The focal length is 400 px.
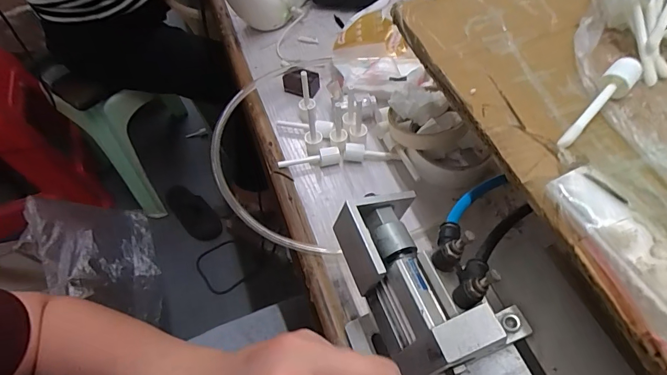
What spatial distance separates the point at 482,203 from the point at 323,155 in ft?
0.55

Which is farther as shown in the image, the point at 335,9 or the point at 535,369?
the point at 335,9

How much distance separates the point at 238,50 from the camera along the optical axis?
20.79 inches

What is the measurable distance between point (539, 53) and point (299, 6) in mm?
361

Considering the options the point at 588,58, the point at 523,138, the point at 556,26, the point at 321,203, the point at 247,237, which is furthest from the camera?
the point at 247,237

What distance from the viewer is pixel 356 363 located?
187 mm

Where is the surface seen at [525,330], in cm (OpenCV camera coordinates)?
(12.6, 9.3, 26.1)

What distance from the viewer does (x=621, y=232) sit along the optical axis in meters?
0.20

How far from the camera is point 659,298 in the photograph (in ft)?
0.58

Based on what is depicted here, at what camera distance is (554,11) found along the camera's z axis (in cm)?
32.8

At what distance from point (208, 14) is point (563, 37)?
0.74 meters

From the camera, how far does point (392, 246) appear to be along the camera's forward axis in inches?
11.16

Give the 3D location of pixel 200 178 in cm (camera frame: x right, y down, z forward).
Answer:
(-47.1, -3.2, 141.3)

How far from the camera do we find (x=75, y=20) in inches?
30.21

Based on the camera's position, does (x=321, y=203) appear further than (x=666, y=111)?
Yes

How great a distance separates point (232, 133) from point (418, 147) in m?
0.77

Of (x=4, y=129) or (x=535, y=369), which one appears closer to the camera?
(x=535, y=369)

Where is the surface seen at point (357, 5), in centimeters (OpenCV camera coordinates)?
(3.4, -25.9, 56.9)

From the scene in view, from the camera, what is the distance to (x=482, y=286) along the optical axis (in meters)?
0.23

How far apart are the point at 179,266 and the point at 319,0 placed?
878mm

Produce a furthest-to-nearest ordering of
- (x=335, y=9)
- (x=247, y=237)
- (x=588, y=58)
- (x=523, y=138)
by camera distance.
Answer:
(x=247, y=237) > (x=335, y=9) > (x=588, y=58) > (x=523, y=138)

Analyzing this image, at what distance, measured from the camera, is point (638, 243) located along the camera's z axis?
7.63 inches

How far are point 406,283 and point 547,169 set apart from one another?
0.11 meters
